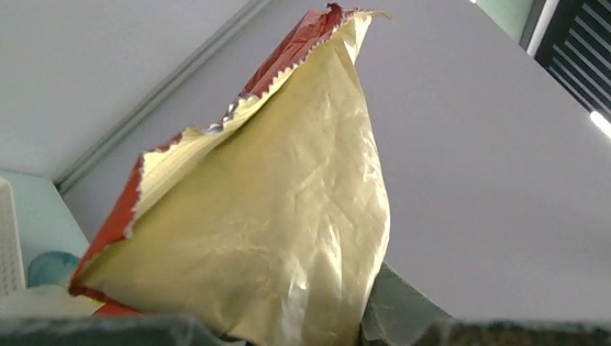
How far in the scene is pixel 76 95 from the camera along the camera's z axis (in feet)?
3.086

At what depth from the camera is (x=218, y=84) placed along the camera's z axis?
1057 mm

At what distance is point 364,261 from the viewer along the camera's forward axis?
0.311ft

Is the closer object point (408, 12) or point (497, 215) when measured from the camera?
point (497, 215)

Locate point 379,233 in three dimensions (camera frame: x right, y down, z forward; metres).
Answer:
(0.016, 0.013, 0.101)

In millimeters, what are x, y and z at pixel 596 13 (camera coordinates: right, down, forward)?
(1681, -921, 2648)

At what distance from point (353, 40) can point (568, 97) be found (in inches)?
34.02

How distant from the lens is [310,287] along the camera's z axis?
0.083 meters

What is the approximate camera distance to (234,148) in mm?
95

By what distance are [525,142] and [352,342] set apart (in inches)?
34.43

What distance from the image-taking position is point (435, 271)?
86.2 centimetres

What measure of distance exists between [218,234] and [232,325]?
1.6cm

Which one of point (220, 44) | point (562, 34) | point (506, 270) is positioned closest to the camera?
point (506, 270)

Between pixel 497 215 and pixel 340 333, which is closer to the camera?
pixel 340 333

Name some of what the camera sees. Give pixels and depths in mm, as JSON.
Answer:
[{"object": "packet", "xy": [281, 207], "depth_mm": 88}]

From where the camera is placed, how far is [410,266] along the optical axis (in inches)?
34.48

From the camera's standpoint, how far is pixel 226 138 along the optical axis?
9.7 cm

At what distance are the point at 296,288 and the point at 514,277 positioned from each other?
84.7cm
